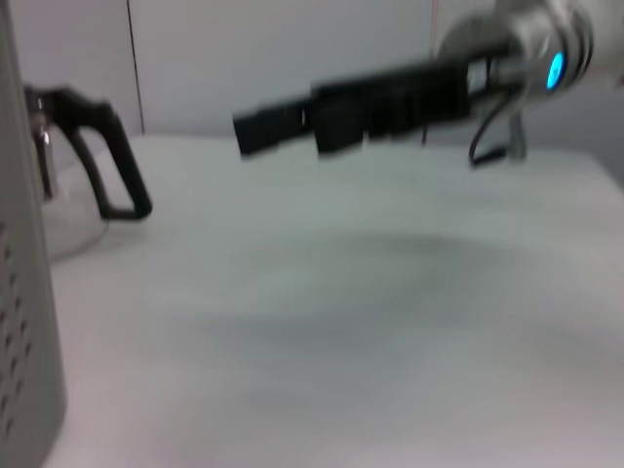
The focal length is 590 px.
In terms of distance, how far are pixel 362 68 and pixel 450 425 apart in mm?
585

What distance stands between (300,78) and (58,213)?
1.267 ft

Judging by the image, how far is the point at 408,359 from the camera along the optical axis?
33.6 cm

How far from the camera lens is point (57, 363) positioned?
0.862 feet

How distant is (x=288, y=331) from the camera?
362mm

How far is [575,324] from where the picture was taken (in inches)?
14.53

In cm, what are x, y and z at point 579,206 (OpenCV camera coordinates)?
(25.1, -3.0, 55.0)

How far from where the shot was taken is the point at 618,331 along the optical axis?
0.363 metres

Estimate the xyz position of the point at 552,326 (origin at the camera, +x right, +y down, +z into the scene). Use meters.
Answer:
(0.151, 0.054, 0.367)

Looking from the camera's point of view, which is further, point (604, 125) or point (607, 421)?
point (604, 125)

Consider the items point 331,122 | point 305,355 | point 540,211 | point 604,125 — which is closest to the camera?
point 331,122

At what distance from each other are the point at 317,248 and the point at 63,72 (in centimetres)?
40.1

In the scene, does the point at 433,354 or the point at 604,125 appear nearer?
the point at 433,354

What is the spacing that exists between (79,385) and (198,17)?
589 millimetres

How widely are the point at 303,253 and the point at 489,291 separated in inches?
5.51

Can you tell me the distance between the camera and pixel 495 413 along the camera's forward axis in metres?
0.295

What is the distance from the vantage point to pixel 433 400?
304 mm

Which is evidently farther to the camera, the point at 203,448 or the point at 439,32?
the point at 439,32

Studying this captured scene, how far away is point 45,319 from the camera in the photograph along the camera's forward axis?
25.0 cm

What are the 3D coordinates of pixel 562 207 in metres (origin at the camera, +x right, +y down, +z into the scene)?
(0.234, -0.029, 0.547)

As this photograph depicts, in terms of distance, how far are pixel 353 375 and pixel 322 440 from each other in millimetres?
51

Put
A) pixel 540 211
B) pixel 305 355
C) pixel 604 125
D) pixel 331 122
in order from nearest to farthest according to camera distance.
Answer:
pixel 331 122
pixel 305 355
pixel 540 211
pixel 604 125

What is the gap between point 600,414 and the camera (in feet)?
0.966
